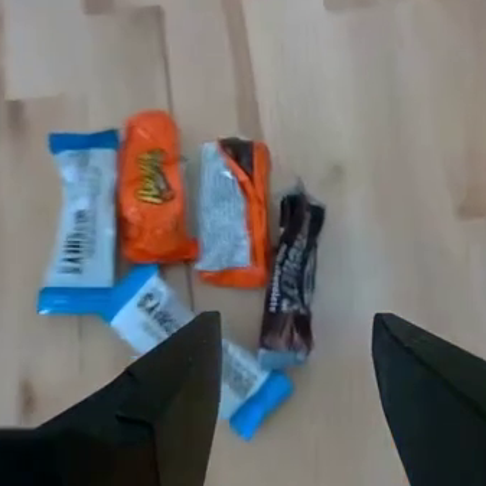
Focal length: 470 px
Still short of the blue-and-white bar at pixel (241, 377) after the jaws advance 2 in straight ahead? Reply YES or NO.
YES
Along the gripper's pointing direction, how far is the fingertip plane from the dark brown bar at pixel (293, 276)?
It's 9.5 cm.
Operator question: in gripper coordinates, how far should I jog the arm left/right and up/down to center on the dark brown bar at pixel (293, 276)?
The alignment correction needed for the dark brown bar at pixel (293, 276) in gripper coordinates is 0.6 cm right and 2.6 cm down.
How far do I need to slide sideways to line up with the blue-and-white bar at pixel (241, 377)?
For the blue-and-white bar at pixel (241, 377): 1.7 cm left.
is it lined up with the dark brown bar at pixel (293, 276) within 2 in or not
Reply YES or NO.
YES
